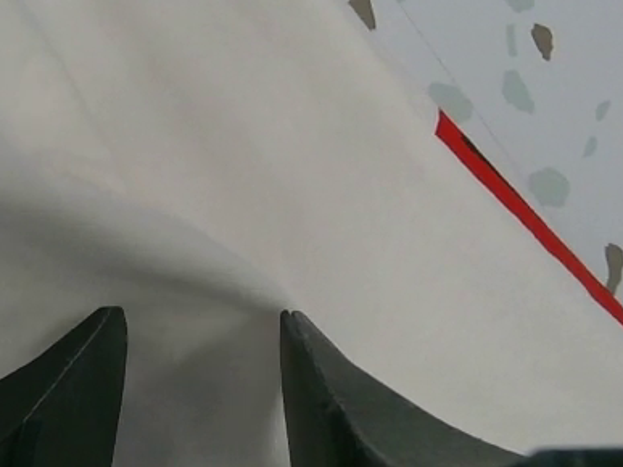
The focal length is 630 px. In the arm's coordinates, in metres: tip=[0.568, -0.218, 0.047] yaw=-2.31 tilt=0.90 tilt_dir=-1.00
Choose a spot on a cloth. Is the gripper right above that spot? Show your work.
Cloth: at (37, 79)
Where the gripper would land: (188, 315)
Offset right in the image ~ -0.038 m
Offset up in the image ~ 0.058 m
Image right, in the arm's axes = (cos(yaw), sin(yaw)) = (cos(-2.31), sin(-2.31)) = (-0.674, -0.739)
Image up, in the arm's axes = (-sin(yaw), cos(yaw)) = (0.739, -0.674)
Move = offset right * image right + offset up * image up = -0.038 * (-0.674, -0.739) + 0.058 * (0.739, -0.674) = (0.068, -0.011) m
New position = tip + move = (0.568, -0.218) + (0.068, -0.011) = (0.636, -0.229) m
Length of the move = sqrt(0.068**2 + (-0.011)**2) = 0.069 m
Lined up (within 0.02 m)? 0.069 >= 0.02, so no
